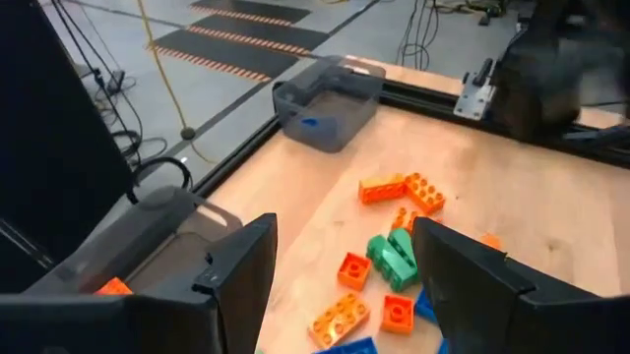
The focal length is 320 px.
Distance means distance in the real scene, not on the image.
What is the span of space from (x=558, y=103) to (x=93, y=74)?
295.6cm

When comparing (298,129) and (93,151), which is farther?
(93,151)

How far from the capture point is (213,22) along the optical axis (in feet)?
11.437

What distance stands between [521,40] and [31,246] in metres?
1.628

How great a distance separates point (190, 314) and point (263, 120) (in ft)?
7.028

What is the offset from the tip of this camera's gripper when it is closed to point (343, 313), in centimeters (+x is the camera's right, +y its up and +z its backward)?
(1.8, -12.7, -23.9)

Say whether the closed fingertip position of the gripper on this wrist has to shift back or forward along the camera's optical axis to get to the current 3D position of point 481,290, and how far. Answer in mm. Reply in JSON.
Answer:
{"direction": "back", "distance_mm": 41}

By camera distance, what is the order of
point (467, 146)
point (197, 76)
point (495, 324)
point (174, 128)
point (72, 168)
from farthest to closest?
point (197, 76) > point (174, 128) > point (72, 168) > point (467, 146) > point (495, 324)

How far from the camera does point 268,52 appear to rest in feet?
9.437

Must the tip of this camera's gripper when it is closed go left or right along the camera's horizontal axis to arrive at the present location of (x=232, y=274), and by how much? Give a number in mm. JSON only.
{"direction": "left", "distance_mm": 28}

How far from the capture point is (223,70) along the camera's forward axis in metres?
2.660

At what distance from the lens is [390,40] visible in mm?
3022

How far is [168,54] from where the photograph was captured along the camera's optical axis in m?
2.910

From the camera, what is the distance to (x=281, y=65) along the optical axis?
2695 mm

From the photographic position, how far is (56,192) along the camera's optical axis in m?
1.257

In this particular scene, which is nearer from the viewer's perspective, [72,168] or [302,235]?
[302,235]

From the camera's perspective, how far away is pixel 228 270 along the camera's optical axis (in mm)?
68

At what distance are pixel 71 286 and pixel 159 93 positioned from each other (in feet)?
7.947

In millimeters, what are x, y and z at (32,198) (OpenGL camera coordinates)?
(-1059, -67, -1174)

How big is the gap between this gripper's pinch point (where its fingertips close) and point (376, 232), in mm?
348

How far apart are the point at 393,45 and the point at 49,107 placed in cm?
262.4

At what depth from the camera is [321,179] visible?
52.3 centimetres

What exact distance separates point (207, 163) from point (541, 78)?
164.2 centimetres

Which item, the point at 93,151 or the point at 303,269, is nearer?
the point at 303,269

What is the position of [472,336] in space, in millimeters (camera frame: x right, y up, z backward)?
(36, -36, -73)

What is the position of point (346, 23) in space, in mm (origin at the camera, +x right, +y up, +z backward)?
(311, 1664, -3363)

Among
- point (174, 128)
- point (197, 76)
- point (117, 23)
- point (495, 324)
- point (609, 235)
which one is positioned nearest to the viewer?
point (495, 324)
